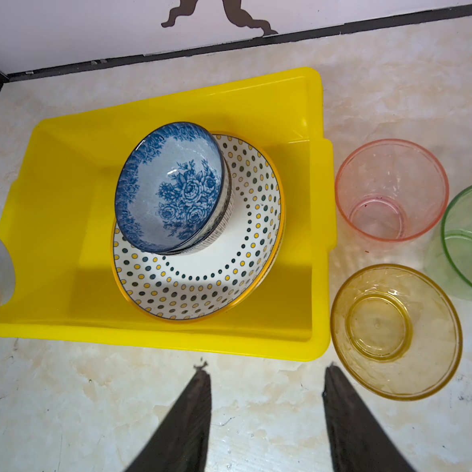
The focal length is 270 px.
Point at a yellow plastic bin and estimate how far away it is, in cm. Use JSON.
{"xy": [67, 304], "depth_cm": 36.5}
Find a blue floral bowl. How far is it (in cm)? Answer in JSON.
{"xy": [174, 184], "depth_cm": 29.6}
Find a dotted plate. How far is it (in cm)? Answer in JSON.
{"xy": [179, 287], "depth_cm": 29.6}
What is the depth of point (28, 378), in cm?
35.9
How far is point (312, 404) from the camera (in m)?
0.265
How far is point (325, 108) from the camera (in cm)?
35.7
